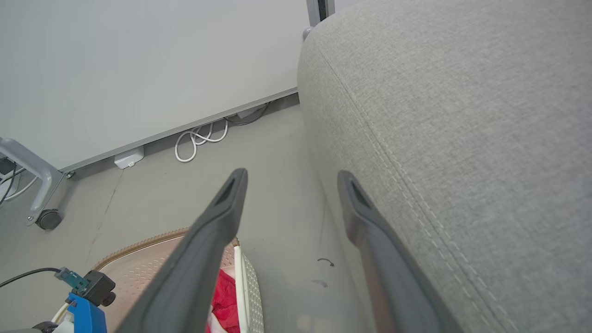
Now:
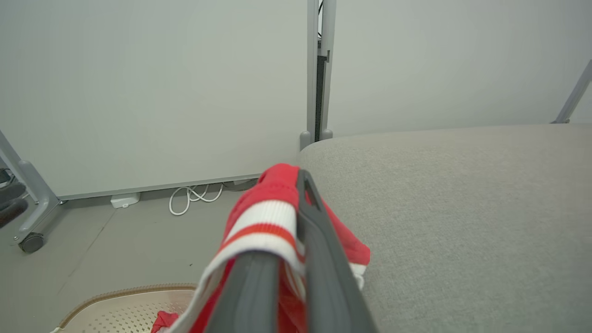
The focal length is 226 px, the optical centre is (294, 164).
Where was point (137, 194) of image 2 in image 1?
[139, 149]
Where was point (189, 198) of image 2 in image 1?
[195, 142]
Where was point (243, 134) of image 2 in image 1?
[232, 47]
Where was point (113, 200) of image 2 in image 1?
[116, 161]
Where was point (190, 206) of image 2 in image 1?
[197, 150]
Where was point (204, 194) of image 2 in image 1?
[210, 134]
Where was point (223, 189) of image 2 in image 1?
[229, 125]
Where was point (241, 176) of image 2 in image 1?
[244, 105]
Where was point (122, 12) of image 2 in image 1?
out of view
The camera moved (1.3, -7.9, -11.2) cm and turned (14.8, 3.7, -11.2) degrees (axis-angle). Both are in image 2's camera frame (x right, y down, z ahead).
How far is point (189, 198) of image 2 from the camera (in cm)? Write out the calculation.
In image 1: (195, 142)
Lens distortion: small
Corrected for the turn = (195, 142) rotated by (-14.8, -3.7, 11.2) degrees = (178, 180)
Parallax in y = 180 - 198 = -18 px
Pixels from centre = 180 - 164 = 16 px
Depth = (focal length · move down - pixels from centre · move ahead) / parallax = (226 · (-7.9) - 16 · (-11.2)) / (-18) = (-1785.4 - (-179.2)) / (-18) = -1606.2 / (-18) = 89.2 cm
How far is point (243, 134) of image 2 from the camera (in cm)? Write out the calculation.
In image 1: (232, 47)
Lens distortion: small
Corrected for the turn = (232, 47) rotated by (-14.8, -3.7, 11.2) degrees = (240, 102)
Parallax in y = 102 - 134 = -32 px
Pixels from centre = 102 - 164 = -62 px
Depth = (focal length · move down - pixels from centre · move ahead) / parallax = (226 · (-7.9) - (-62) · (-11.2)) / (-32) = (-1785.4 - 694.4) / (-32) = -2479.8 / (-32) = 77.5 cm
